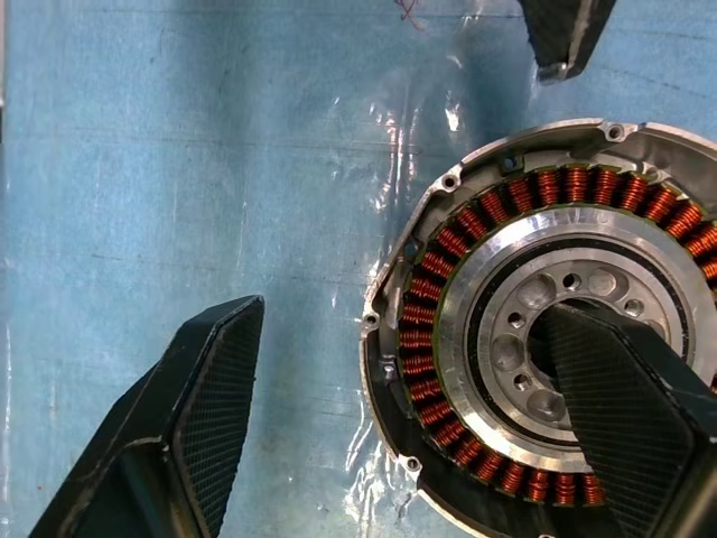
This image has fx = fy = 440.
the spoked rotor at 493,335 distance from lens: 100 millimetres
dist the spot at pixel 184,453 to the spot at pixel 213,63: 115 millimetres
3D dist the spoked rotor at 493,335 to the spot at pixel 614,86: 80 millimetres
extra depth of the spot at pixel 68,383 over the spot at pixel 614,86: 29 millimetres
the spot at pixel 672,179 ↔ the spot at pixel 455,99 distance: 58 millimetres
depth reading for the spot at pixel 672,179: 96 millimetres
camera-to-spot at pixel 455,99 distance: 126 millimetres
